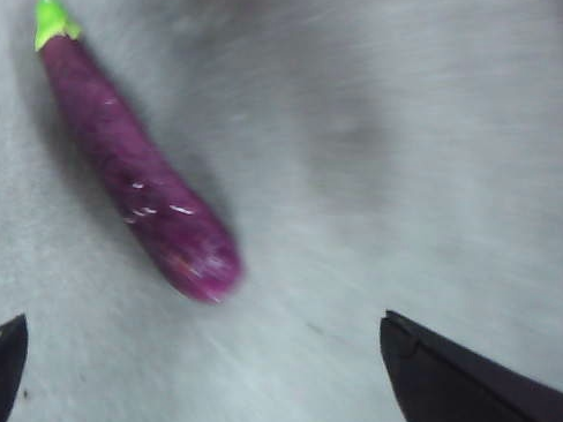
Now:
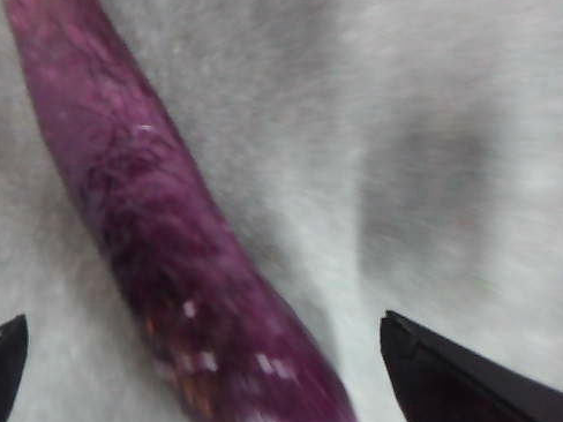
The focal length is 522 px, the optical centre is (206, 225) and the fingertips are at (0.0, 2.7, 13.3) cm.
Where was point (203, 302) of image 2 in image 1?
[144, 181]
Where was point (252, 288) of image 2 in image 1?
[170, 174]
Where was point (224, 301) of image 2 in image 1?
[155, 180]
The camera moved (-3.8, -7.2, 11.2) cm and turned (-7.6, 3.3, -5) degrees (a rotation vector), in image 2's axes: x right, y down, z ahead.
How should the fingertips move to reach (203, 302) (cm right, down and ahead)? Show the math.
Match in image 1: (144, 181)
Lens distortion: small
Corrected for the turn = (144, 181) rotated by (7.6, -3.3, 5) degrees = (119, 103)
Shift in y = 103 - 302 = -199 px
Pixels from centre = 103 - 225 = -122 px
Depth = (focal length · move down - pixels from centre · move ahead) / shift = (522 · (-7.2) - (-122) · 11.2) / (-199) = (-3758.4 - (-1366.4)) / (-199) = -2392 / (-199) = 12.0 cm
Right of the camera = (x - centre x) · depth / focal length = (203 - 206) · 12.0 / 522 = -0.1 cm
Down from the camera = (y - centre y) · depth / focal length = (302 - 225) · 12.0 / 522 = 1.8 cm
Offset = (right, down, depth) - fingertips = (-0.1, 1.8, 12.0) - (0.0, 2.7, 13.3) = (-0.1, -0.9, -1.3) cm
Between the fingers? maybe
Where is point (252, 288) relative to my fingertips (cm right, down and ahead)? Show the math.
Match in image 1: (170, 174)
Lens distortion: small
Corrected for the turn = (170, 174) rotated by (7.6, -3.3, 5) degrees = (146, 98)
Shift in y = 98 - 288 = -190 px
Pixels from centre = 98 - 225 = -127 px
Depth = (focal length · move down - pixels from centre · move ahead) / shift = (522 · (-7.2) - (-127) · 11.2) / (-190) = (-3758.4 - (-1422.4)) / (-190) = -2336 / (-190) = 12.3 cm
Right of the camera = (x - centre x) · depth / focal length = (252 - 206) · 12.3 / 522 = 1.1 cm
Down from the camera = (y - centre y) · depth / focal length = (288 - 225) · 12.3 / 522 = 1.5 cm
Offset = (right, down, depth) - fingertips = (1.1, 1.5, 12.3) - (0.0, 2.7, 13.3) = (1.1, -1.2, -1.0) cm
Between the fingers? maybe
